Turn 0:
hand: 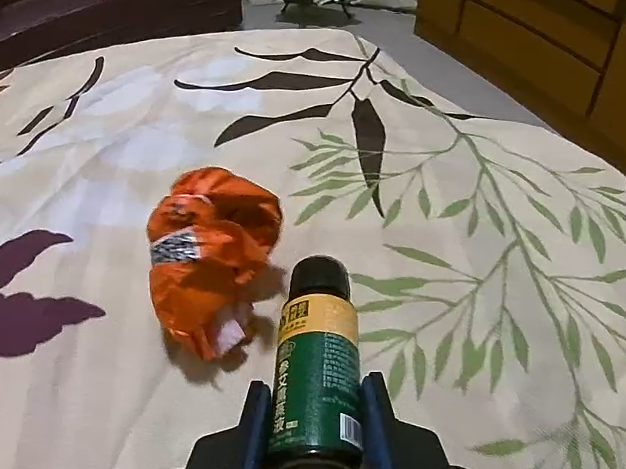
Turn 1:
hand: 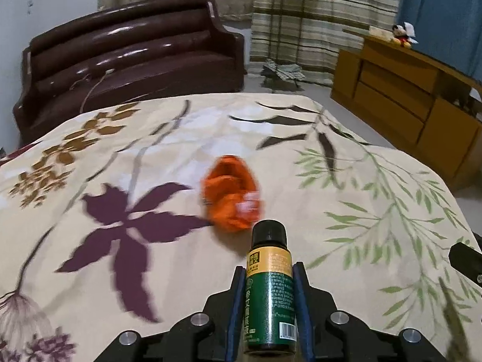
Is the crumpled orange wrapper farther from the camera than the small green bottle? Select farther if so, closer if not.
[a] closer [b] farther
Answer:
[b] farther
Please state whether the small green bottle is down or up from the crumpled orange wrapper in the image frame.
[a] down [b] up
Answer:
[a] down
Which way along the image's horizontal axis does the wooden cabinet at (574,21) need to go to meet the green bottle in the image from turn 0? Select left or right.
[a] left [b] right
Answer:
[a] left
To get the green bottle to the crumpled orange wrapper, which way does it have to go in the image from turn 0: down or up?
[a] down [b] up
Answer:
[b] up
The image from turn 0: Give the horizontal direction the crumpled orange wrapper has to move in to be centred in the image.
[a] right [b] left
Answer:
[a] right
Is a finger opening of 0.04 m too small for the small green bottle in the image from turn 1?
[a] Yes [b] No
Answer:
[b] No
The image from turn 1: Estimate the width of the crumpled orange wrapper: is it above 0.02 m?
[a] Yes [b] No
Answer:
[a] Yes
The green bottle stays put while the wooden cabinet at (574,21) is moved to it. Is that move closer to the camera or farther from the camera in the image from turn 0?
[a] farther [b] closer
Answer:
[b] closer
